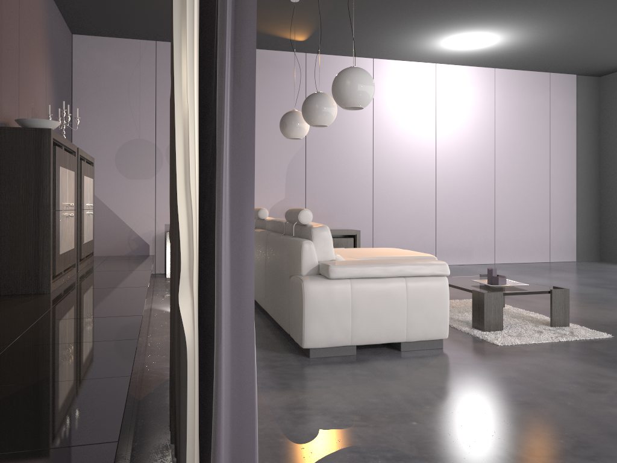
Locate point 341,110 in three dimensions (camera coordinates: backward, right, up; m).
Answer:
(-7.54, 0.47, 1.33)

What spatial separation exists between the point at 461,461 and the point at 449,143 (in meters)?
6.61

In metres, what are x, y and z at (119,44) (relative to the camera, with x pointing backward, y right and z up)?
(-6.76, -2.39, 2.03)

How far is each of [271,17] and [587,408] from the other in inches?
198

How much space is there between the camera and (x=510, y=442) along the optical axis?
196cm

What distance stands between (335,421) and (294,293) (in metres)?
1.09

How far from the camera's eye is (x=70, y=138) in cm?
656

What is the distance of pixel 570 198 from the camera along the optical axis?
854 cm

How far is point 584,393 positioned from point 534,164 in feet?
21.3

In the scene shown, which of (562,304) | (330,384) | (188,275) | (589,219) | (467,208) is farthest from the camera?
(589,219)

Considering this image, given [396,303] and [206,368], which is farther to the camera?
[396,303]

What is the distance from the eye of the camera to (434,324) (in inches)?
127

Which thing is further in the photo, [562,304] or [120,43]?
[120,43]

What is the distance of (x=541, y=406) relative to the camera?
2.32 meters

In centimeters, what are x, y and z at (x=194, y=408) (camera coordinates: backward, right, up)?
(-92, -20, -35)

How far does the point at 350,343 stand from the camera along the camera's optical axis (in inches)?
122

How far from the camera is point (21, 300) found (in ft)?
10.5

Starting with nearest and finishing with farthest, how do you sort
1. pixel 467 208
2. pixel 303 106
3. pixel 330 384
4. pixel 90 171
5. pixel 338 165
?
pixel 330 384 → pixel 303 106 → pixel 90 171 → pixel 338 165 → pixel 467 208

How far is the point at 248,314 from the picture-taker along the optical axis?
1.41 metres

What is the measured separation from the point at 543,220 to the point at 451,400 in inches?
267

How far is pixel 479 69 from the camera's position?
8.12 metres

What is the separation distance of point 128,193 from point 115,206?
0.22 meters

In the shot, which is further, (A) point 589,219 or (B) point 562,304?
(A) point 589,219
